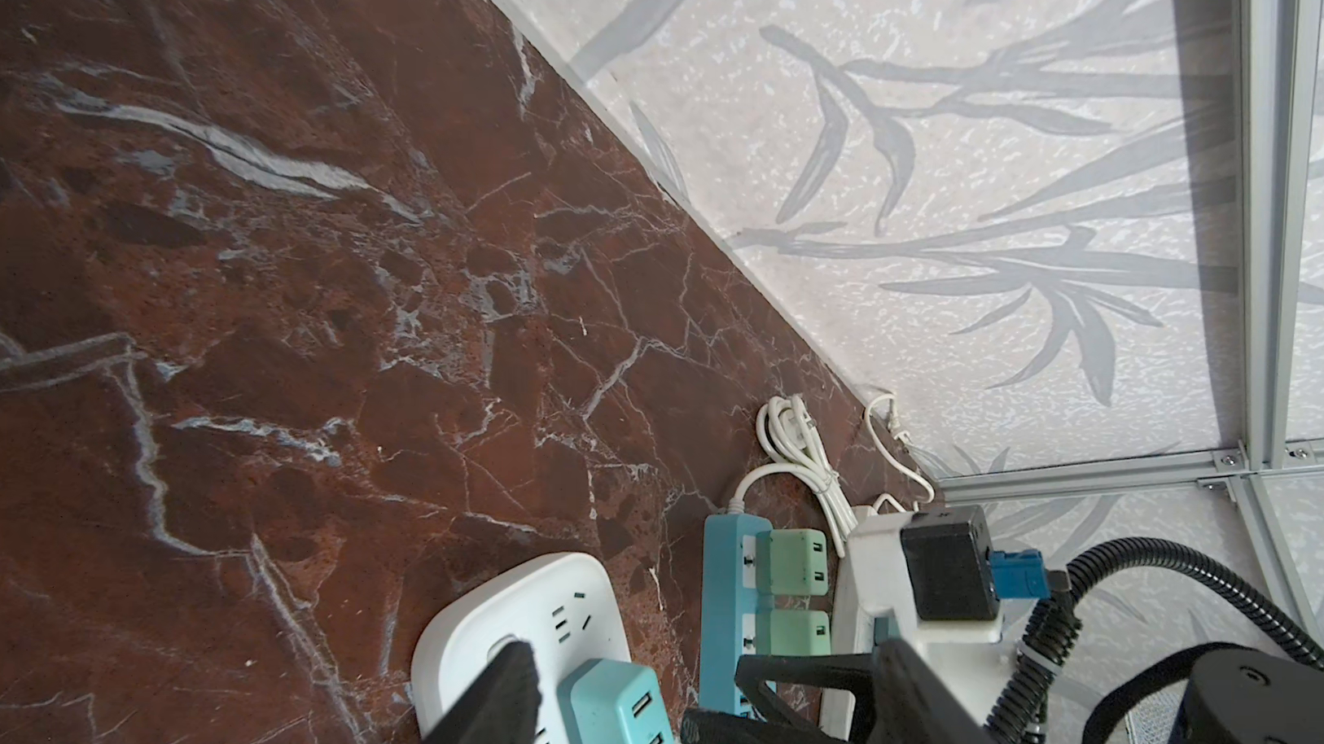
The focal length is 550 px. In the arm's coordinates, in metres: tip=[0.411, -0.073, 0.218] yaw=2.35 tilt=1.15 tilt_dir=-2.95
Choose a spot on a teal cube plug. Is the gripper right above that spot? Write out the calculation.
Teal cube plug: at (609, 694)
Going straight down, the gripper lands at: (284, 641)
Error right in the image ~ 0.108 m
Error up in the image ~ -0.023 m
Image right, in the arm's axes = (cos(yaw), sin(yaw)) = (cos(2.35), sin(2.35)) = (-0.703, 0.711)
Image up, in the arm's axes = (-sin(yaw), cos(yaw)) = (-0.711, -0.703)
Move = error right * image right + error up * image up = 0.108 * (-0.703, 0.711) + (-0.023) * (-0.711, -0.703) = (-0.060, 0.093) m
New position = tip + move = (0.411, -0.073) + (-0.060, 0.093) = (0.351, 0.020) m
Length of the move = sqrt((-0.060)**2 + 0.093**2) = 0.111 m
Lined up (within 0.02 m)? 0.111 >= 0.02, so no
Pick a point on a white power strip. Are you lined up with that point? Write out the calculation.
White power strip: at (550, 602)
Going straight down, the gripper lands at: (284, 641)
Error right in the image ~ 0.100 m
Error up in the image ~ 0.013 m
Image right, in the arm's axes = (cos(yaw), sin(yaw)) = (cos(2.35), sin(2.35)) = (-0.703, 0.711)
Image up, in the arm's axes = (-sin(yaw), cos(yaw)) = (-0.711, -0.703)
Move = error right * image right + error up * image up = 0.100 * (-0.703, 0.711) + 0.013 * (-0.711, -0.703) = (-0.080, 0.062) m
New position = tip + move = (0.411, -0.073) + (-0.080, 0.062) = (0.331, -0.011) m
Length of the move = sqrt((-0.080)**2 + 0.062**2) = 0.101 m
Lined up (within 0.02 m)? 0.101 >= 0.02, so no
